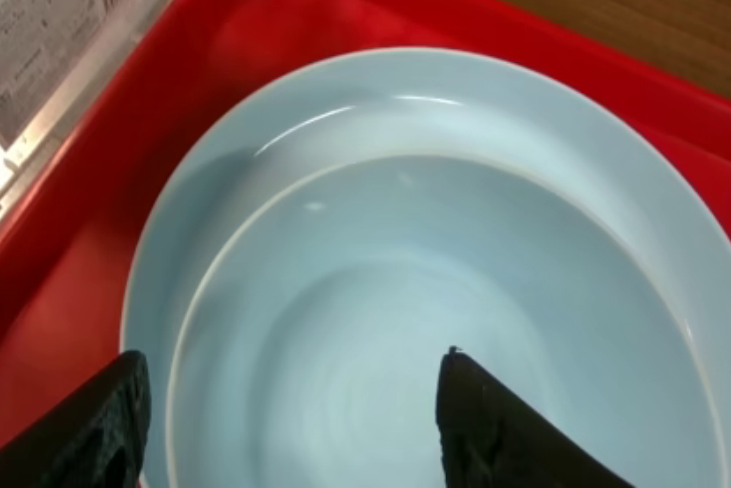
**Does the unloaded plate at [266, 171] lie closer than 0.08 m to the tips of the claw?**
no

